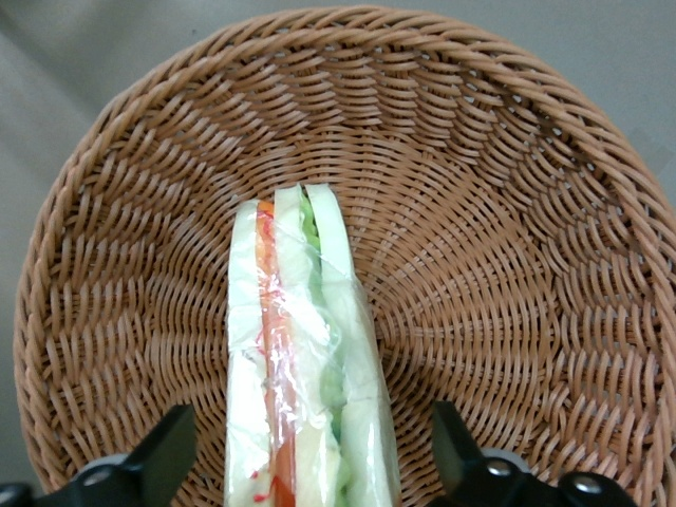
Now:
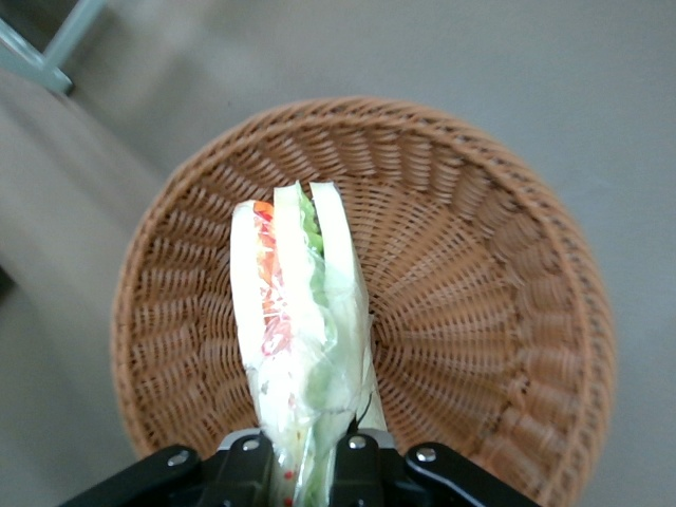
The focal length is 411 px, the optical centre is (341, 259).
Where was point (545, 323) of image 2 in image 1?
[598, 320]
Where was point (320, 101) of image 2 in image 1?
[316, 12]
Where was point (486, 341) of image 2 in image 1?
[518, 342]
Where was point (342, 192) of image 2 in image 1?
[338, 147]
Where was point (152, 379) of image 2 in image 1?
[73, 387]
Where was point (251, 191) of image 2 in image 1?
[218, 140]
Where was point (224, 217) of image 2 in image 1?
[181, 172]
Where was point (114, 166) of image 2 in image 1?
[39, 108]
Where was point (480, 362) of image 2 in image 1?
[509, 369]
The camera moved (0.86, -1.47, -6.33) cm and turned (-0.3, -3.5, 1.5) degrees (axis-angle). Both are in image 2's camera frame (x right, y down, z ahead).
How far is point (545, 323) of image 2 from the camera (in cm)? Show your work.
Same point in image 1: (598, 320)
Lens distortion: small
Corrected for the turn = (598, 320) rotated by (0.3, 3.5, -1.5) degrees = (636, 313)
Disparity in x = 636 - 545 = 91 px
Pixels from centre = 636 - 341 = 295 px
Depth = (focal length × move right - pixels from centre × move ahead) / disparity = (411 × 0.86 - 295 × (-6.33)) / 91 = (353.46 - (-1867.35)) / 91 = 2220.81 / 91 = 24.4 cm
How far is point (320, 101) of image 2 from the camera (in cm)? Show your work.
Same point in image 1: (316, 12)
Lens distortion: small
Corrected for the turn = (316, 12) rotated by (0.3, 3.5, -1.5) degrees = (335, 10)
Disparity in y = 10 - 101 = -91 px
Pixels from centre = 10 - 259 = -249 px
Depth = (focal length × move down - pixels from centre × move ahead) / disparity = (411 × (-1.47) - (-249) × (-6.33)) / (-91) = (-604.17 - 1576.17) / (-91) = -2180.34 / (-91) = 24.0 cm
